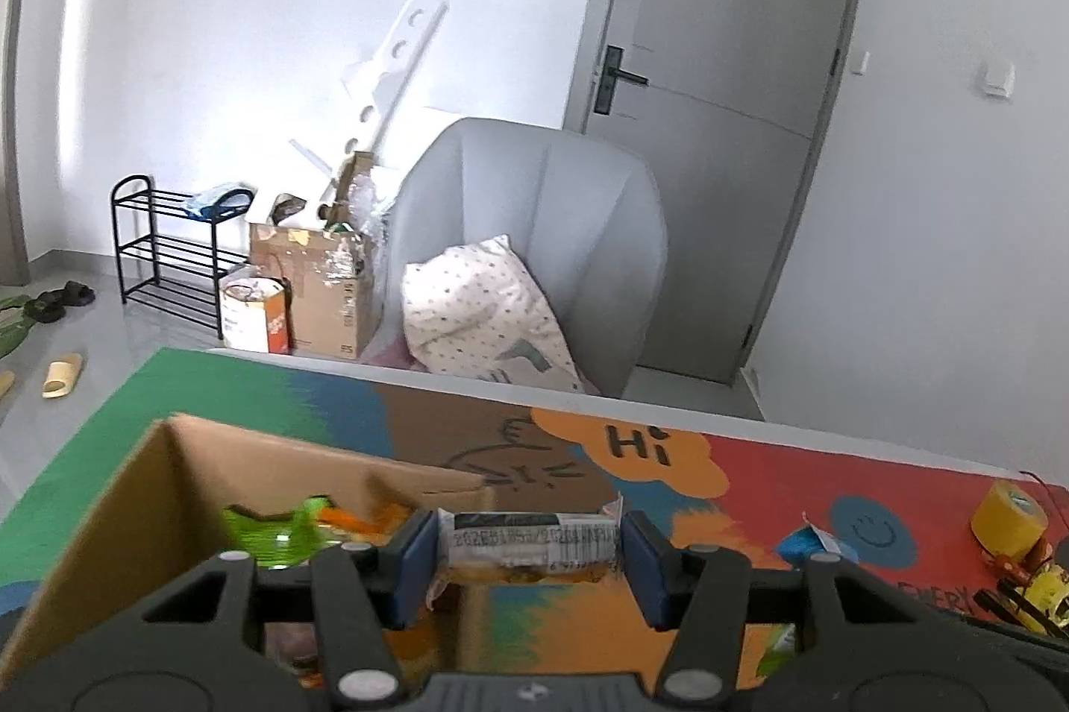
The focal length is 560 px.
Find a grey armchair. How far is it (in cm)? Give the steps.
Location: (576, 206)
Edges: (391, 222), (662, 279)
Size in pixels = √((662 − 391)² + (279 − 222)²) = 277 px
True size ≈ 45.9 cm
Depth = focal length × true size / size in pixels = 560 × 45.9 / 277 = 92.8 cm
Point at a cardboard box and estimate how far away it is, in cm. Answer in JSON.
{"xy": [154, 523], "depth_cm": 20.5}
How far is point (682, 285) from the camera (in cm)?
191.9
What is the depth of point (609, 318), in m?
0.940
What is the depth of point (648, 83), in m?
1.555
